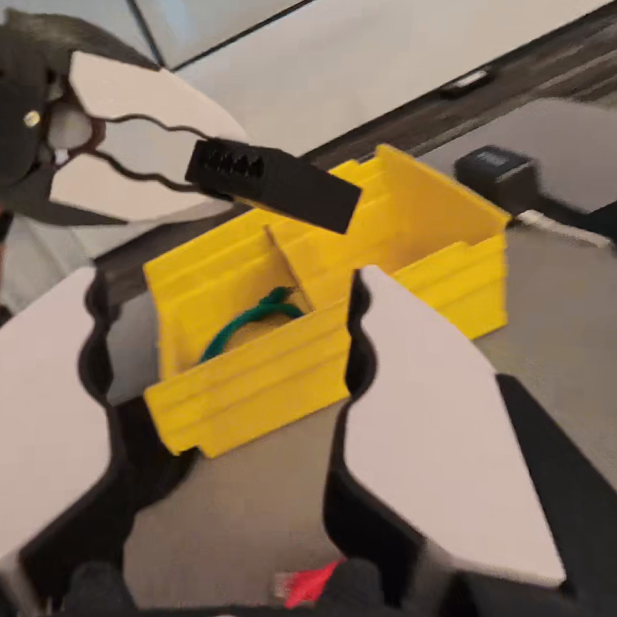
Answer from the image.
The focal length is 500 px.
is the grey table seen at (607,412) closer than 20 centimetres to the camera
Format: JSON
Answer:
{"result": false}
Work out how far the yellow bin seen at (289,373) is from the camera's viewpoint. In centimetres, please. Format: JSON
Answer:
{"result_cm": 38}
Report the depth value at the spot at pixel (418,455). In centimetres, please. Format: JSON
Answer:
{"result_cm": 8}
